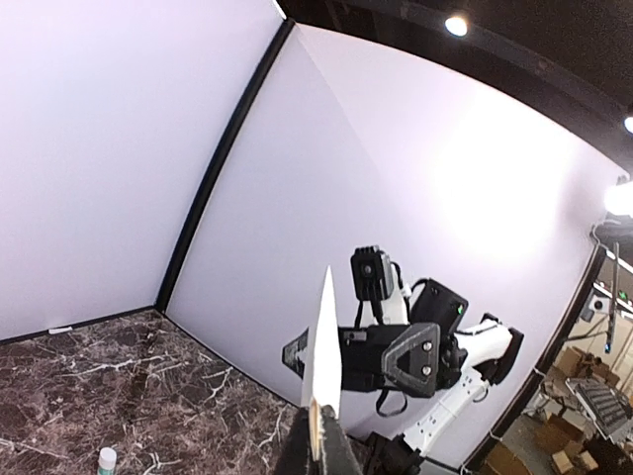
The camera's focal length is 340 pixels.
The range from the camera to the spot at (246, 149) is 911 millimetres.
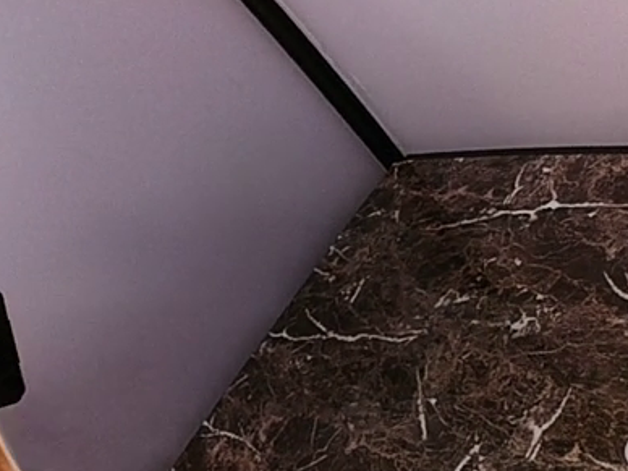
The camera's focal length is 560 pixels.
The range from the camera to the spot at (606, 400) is 381 millimetres.
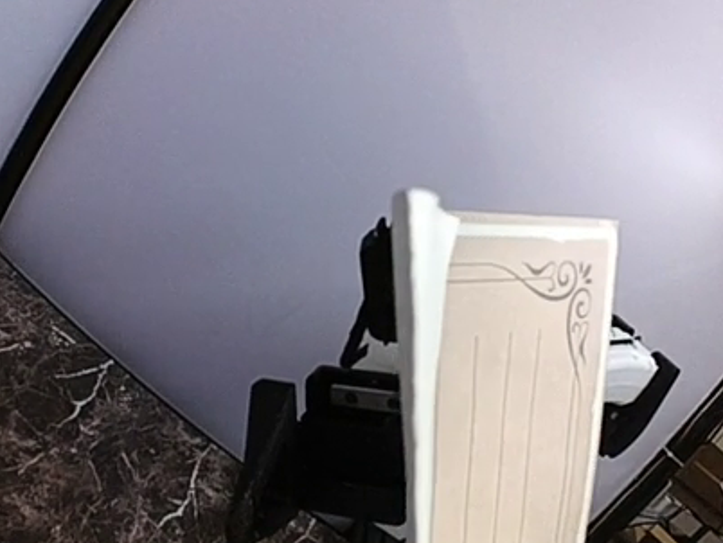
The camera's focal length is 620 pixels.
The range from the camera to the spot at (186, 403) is 860 millimetres.
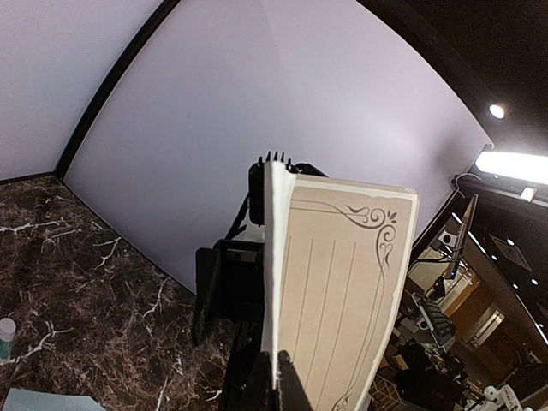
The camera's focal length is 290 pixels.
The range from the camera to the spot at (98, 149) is 782 millimetres.
